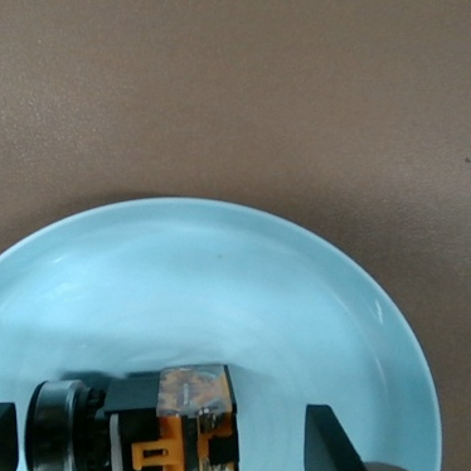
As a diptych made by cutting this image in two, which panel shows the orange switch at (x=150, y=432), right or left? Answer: left
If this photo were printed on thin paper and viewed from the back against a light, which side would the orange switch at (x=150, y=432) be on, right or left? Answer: right
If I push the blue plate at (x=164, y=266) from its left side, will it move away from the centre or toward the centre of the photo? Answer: toward the centre
